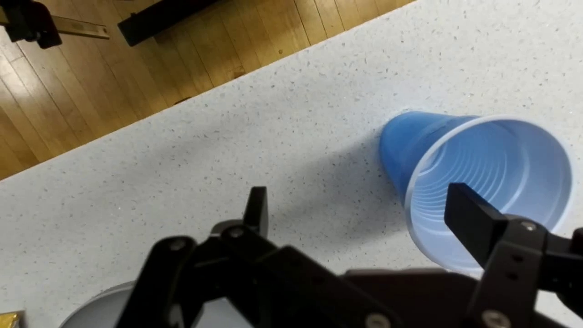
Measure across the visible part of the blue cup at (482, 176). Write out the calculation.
Actual span ≈ 8.7 cm
Edges: (404, 207), (562, 145)
Span in pixels = √((562 − 404)² + (207 − 145)²) = 170 px
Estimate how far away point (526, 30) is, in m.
0.264
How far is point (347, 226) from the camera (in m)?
0.316
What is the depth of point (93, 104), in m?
1.139
